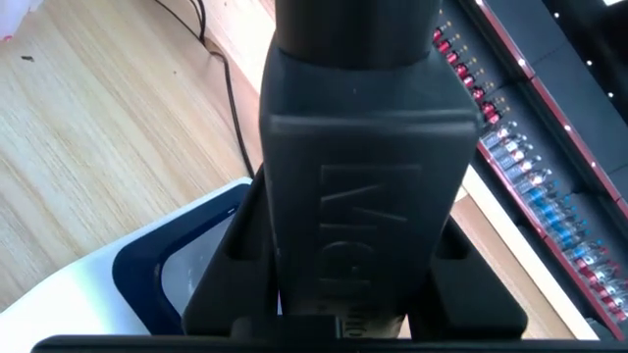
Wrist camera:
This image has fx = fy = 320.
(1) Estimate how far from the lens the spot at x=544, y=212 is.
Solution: 167.9 cm
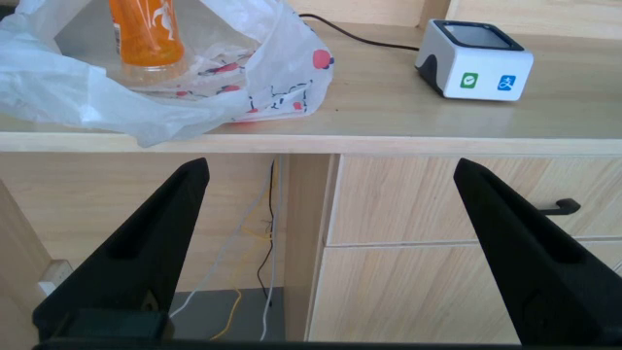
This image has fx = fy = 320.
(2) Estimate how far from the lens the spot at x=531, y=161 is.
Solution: 33.4 cm
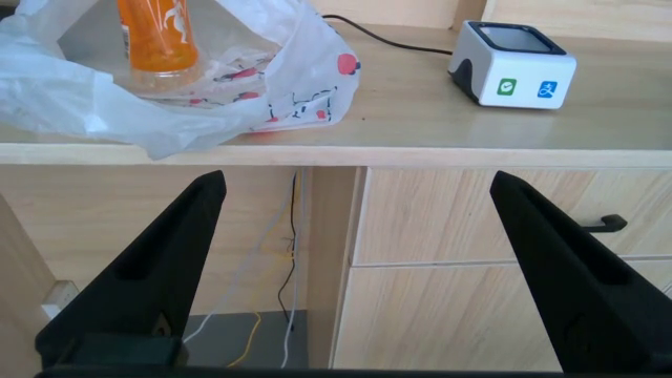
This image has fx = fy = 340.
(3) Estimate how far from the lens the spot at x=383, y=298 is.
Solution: 43.1 cm
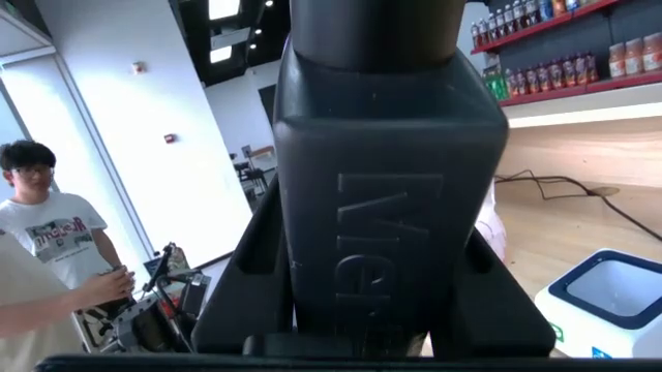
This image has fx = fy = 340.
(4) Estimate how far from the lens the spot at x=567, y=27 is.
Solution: 201.7 cm
